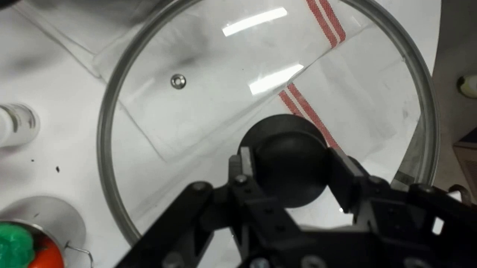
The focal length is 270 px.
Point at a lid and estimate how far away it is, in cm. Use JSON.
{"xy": [229, 63], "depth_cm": 32.3}
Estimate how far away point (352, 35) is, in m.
0.353
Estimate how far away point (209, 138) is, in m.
0.326
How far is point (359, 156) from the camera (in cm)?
37.3
